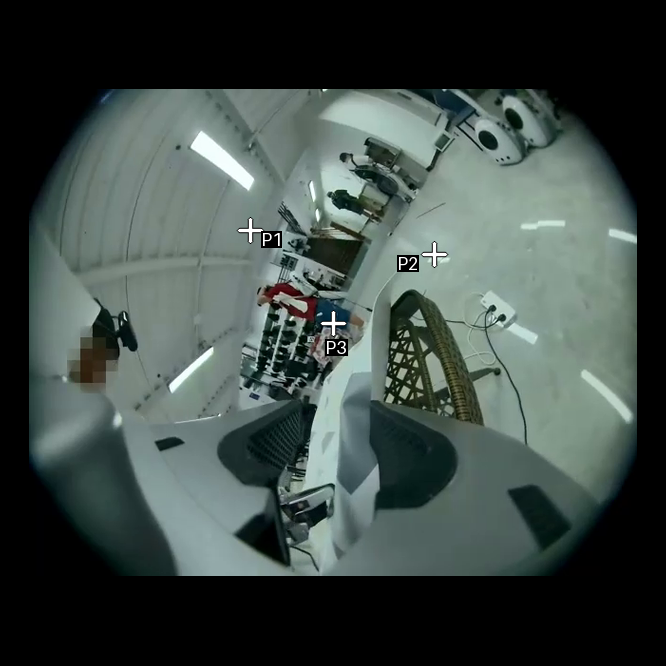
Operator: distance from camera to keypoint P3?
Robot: 1.87 m
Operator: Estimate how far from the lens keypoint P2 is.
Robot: 1.25 m
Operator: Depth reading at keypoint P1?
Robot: 2.62 m
